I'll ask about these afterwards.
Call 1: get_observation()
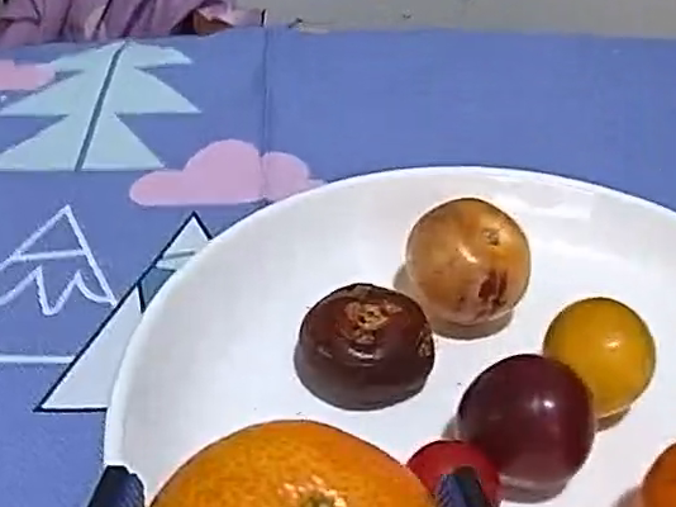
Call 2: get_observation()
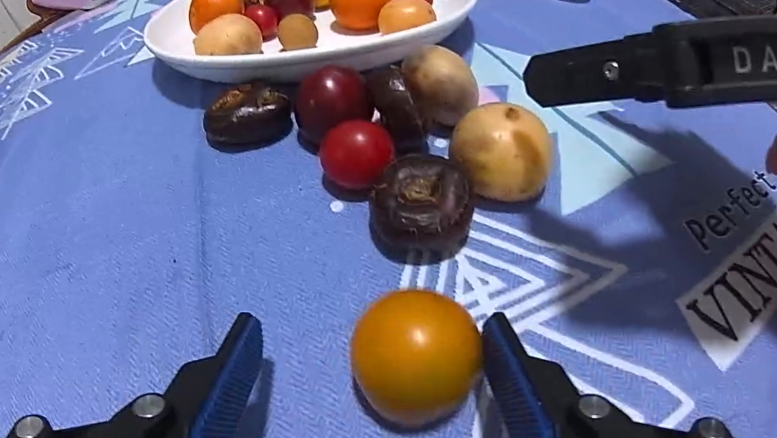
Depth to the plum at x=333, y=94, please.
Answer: 19.3 centimeters
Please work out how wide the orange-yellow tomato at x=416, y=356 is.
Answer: 3.6 centimeters
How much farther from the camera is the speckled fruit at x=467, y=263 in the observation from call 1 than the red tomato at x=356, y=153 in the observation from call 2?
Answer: 7.1 centimeters
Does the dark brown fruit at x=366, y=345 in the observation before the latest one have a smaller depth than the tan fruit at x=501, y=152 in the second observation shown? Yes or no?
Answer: no
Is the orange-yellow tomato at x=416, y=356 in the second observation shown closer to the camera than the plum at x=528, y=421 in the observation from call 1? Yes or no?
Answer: yes
